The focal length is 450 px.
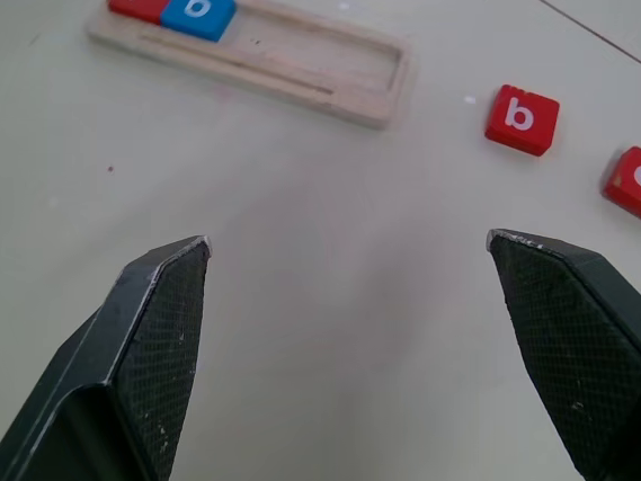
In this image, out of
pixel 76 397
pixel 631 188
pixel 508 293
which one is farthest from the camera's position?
pixel 631 188

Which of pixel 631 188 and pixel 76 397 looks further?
pixel 631 188

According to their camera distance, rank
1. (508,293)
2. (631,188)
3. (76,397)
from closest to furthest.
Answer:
(76,397) → (508,293) → (631,188)

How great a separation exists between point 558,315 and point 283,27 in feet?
0.758

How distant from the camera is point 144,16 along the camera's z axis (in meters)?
0.233

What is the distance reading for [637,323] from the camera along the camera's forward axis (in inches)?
2.47

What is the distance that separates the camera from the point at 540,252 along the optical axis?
8.2 centimetres

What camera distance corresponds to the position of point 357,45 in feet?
0.821

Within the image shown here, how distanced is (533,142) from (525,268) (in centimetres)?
15.6

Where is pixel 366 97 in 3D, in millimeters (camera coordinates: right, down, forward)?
(25, -76, 233)

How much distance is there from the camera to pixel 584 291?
2.74 inches

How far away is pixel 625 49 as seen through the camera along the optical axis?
0.863 feet

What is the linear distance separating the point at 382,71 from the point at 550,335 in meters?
0.198

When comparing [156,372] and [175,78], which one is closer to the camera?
[156,372]

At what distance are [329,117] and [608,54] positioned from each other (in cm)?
17.5

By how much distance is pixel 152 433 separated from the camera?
6.5 cm

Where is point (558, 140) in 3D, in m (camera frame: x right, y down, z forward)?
(0.125, -0.053, 0.233)

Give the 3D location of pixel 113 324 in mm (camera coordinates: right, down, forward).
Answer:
(-30, 12, 63)

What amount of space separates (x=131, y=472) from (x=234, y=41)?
0.762 feet

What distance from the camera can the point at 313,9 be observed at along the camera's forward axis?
0.259 meters

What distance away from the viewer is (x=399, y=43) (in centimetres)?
25.0

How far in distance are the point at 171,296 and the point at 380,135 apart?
0.561 feet

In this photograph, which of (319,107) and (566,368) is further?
(319,107)
